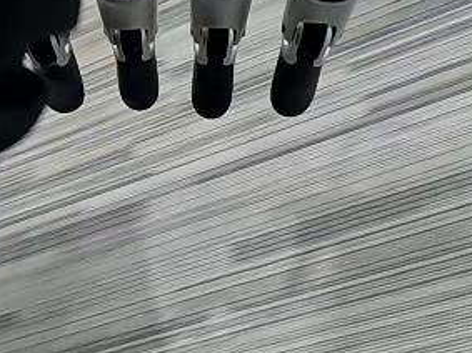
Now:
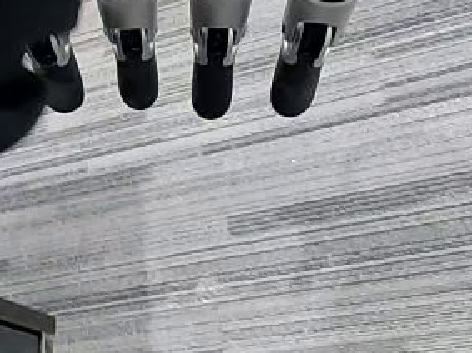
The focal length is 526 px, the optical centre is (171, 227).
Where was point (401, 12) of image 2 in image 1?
[368, 24]
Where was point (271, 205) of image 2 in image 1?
[271, 228]
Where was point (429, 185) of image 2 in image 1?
[426, 190]
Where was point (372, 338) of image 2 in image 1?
[394, 351]
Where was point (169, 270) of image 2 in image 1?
[179, 305]
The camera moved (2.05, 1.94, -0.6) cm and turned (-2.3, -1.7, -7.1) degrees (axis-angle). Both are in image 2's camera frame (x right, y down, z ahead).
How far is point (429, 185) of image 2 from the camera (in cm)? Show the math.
In image 1: (426, 190)
Lens distortion: small
With the camera's turn undone = (426, 190) rotated by (2.3, 1.7, 7.1) degrees = (450, 201)
Parallax in x = 450 − 429 = 21 px
Pixels from centre = 450 − 171 = 279 px
Depth = (focal length × move right − pixels from centre × move ahead) ÷ parallax = (526 × 2.05 − 279 × (-0.6)) ÷ 21 = (1078.3 − (-167.4)) ÷ 21 = 1245.7 ÷ 21 = 59.3 cm
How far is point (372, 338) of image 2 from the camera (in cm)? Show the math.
In image 1: (394, 351)
Lens distortion: small
With the camera's turn undone = (394, 351) rotated by (2.3, 1.7, 7.1) degrees = (394, 358)
Parallax in x = 394 − 372 = 22 px
Pixels from centre = 394 − 171 = 223 px
Depth = (focal length × move right − pixels from centre × move ahead) ÷ parallax = (526 × 2.05 − 223 × (-0.6)) ÷ 22 = (1078.3 − (-133.8)) ÷ 22 = 1212.1 ÷ 22 = 55.1 cm
